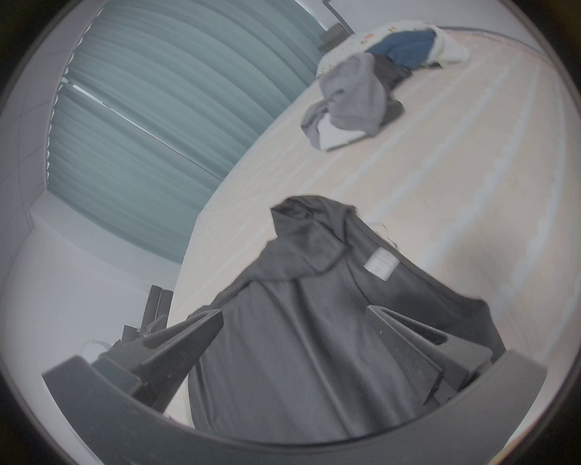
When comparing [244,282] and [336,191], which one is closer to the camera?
[336,191]

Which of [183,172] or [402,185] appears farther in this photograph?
[183,172]

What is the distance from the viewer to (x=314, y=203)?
229mm

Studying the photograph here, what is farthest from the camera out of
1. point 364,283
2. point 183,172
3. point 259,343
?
point 183,172

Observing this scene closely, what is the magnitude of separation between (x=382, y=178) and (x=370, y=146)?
7.8cm

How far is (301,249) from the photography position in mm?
196

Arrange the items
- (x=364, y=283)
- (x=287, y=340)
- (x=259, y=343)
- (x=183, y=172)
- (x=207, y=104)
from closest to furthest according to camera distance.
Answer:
(x=364, y=283) → (x=287, y=340) → (x=259, y=343) → (x=207, y=104) → (x=183, y=172)

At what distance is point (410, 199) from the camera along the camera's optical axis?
150mm

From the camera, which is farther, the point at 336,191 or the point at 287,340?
the point at 336,191

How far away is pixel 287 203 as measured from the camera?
247 mm

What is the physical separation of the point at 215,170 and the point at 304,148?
4.308 ft

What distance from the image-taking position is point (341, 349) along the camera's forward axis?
5.16 inches

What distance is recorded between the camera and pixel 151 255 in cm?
187.1

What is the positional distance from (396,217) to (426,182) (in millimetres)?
59

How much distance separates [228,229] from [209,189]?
1250mm

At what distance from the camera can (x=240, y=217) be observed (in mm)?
477

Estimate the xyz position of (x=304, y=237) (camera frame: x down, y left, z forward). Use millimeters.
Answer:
(6, -19, 207)

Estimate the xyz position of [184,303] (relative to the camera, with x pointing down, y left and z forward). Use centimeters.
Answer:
(29.8, 44.5, 55.4)

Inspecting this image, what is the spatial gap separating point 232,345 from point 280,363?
124 mm

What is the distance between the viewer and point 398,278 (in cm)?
12.5

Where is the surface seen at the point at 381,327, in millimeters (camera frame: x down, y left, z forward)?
(51, -49, 68)

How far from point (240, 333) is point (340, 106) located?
422 millimetres

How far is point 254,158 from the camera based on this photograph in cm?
73.4
